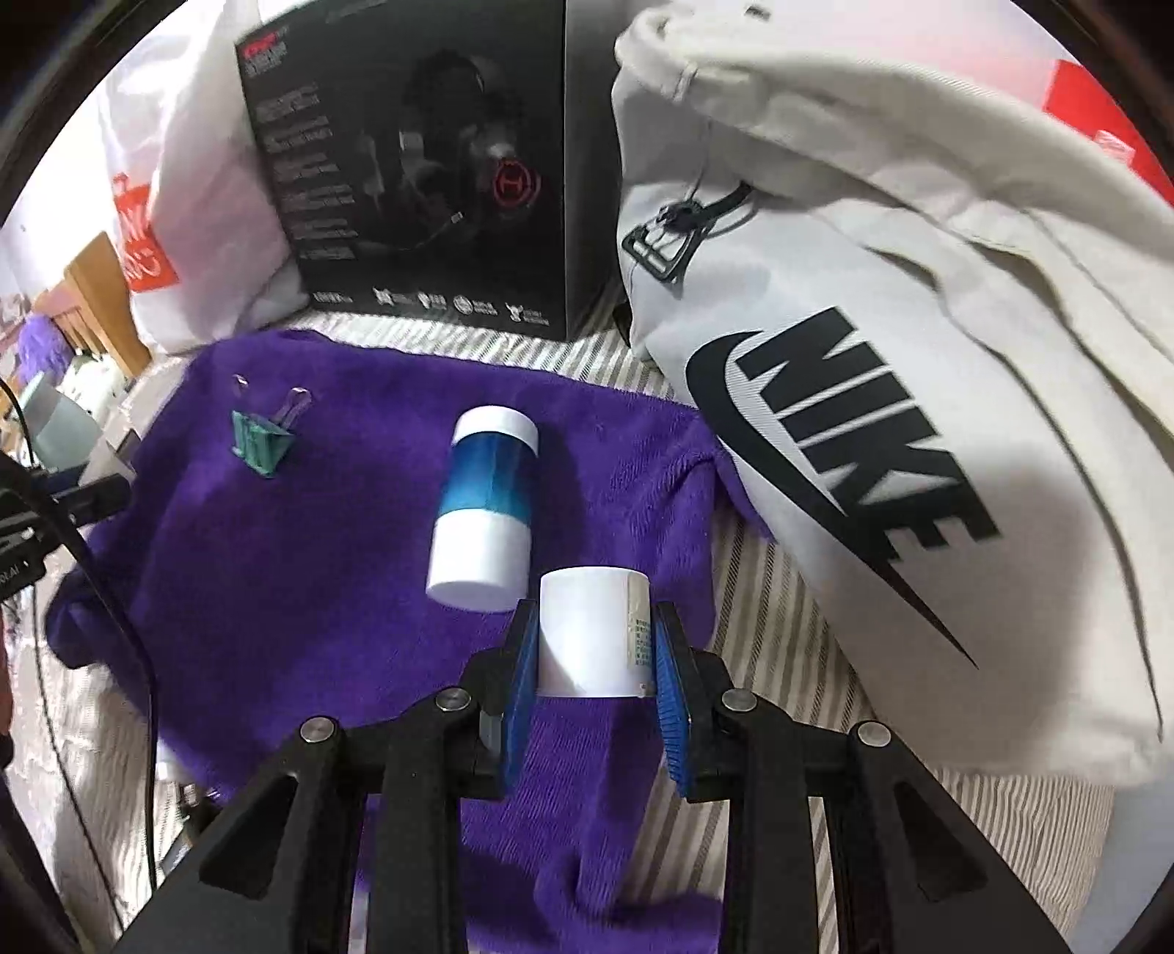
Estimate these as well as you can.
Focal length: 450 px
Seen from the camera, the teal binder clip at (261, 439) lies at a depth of 18.7 cm.
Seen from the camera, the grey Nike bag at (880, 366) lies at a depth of 10.5 cm.
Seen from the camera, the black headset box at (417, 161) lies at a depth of 16.6 cm.
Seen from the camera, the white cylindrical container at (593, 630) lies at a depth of 9.8 cm.
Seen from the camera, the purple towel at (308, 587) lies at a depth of 16.9 cm.
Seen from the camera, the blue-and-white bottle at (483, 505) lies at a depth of 15.3 cm.
